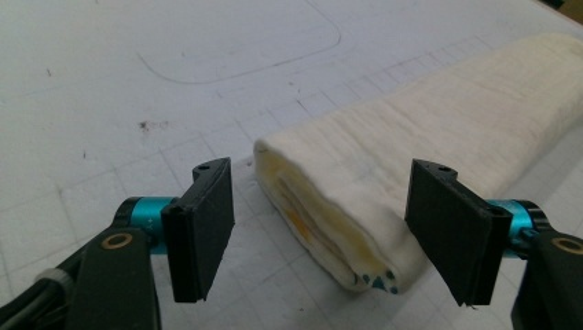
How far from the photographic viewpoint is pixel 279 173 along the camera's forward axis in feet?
0.400

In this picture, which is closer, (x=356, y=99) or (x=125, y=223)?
(x=125, y=223)

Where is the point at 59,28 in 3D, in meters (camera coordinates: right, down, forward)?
(-0.131, -0.077, 0.167)

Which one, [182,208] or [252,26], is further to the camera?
[252,26]

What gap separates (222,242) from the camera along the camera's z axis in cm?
8.8

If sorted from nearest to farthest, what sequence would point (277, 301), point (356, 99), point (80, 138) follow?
point (277, 301)
point (80, 138)
point (356, 99)

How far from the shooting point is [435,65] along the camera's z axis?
9.13 inches

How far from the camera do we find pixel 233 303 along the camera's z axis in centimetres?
10.4

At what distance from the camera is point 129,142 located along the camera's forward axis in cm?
13.3

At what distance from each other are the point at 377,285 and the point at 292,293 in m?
0.031

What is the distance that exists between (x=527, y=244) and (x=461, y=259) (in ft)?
0.049

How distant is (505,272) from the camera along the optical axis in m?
0.131

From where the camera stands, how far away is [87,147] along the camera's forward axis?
0.127m

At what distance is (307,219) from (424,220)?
0.152 feet

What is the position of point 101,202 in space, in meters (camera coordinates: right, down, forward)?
(-0.074, 0.015, 0.115)

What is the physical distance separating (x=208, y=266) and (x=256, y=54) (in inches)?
5.96

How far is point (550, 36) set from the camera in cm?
24.9

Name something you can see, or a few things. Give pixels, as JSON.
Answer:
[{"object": "cloth", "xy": [414, 153]}]
